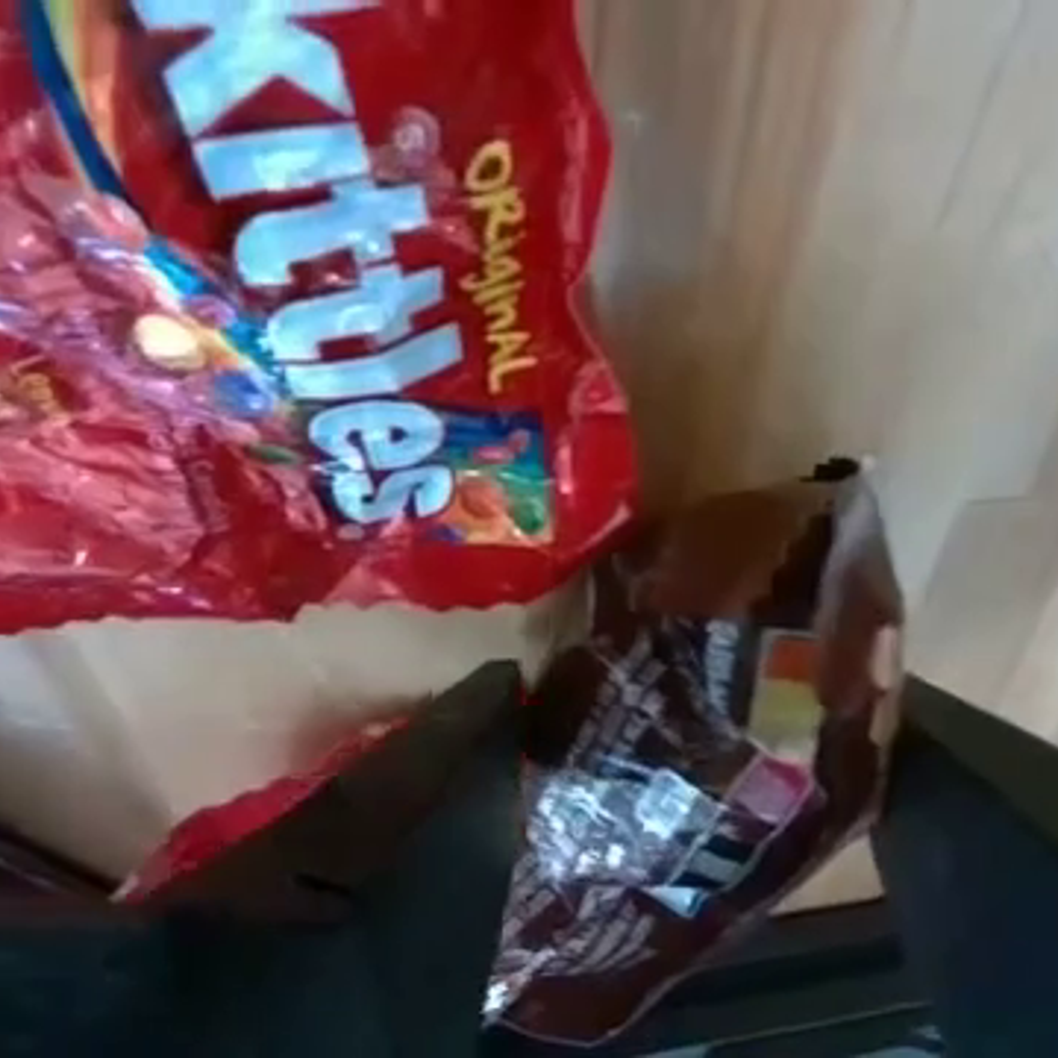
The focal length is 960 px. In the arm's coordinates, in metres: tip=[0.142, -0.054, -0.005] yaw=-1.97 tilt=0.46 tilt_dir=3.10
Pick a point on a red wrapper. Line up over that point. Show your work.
Red wrapper: pixel (218, 327)
Where the gripper would land: (693, 704)
Offset right in the image ≈ -0.037 m
Offset up in the image ≈ 0.054 m
Image right, in the arm's axes = (cos(yaw), sin(yaw)) = (cos(-1.97), sin(-1.97)) = (-0.389, -0.921)
Image up, in the arm's axes = (-sin(yaw), cos(yaw)) = (0.921, -0.389)
Move = offset right × image right + offset up × image up = -0.037 × (-0.389, -0.921) + 0.054 × (0.921, -0.389) = (0.064, 0.013) m
New position = tip + move = (0.142, -0.054) + (0.064, 0.013) = (0.206, -0.041) m
Length of the move = √(0.064² + 0.013²) = 0.065 m
Lined up already (within 0.02 m)? 0.065 ≥ 0.02, so no
